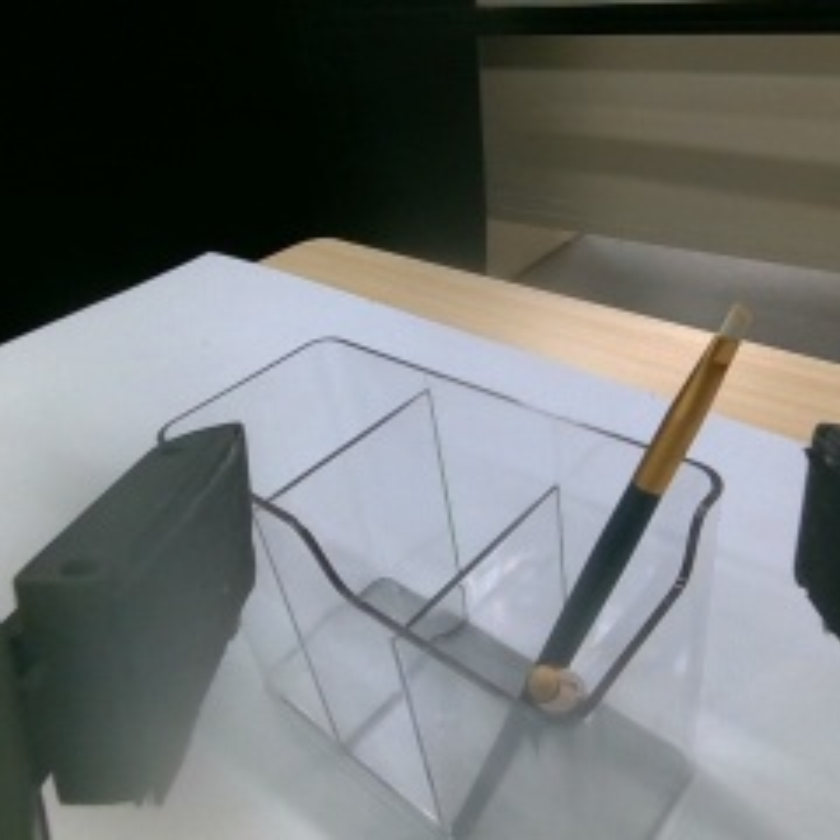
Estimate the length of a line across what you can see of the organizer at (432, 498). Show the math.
Real size ≈ 11.0 cm
Edge pixels: (368, 772), (498, 398)
Size in pixels = √((498 − 368)² + (772 − 398)²) = 396 px
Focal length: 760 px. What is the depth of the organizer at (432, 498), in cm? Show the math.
Distance = focal length × real size / size in pixels = 760 × 11.0 / 396 = 21.1 cm
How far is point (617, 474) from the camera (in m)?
0.17
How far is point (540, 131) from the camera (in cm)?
158.4
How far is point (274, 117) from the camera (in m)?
1.07
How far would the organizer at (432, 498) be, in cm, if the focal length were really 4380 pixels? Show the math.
Distance = focal length × real size / size in pixels = 4380 × 11.0 / 396 = 121.7 cm
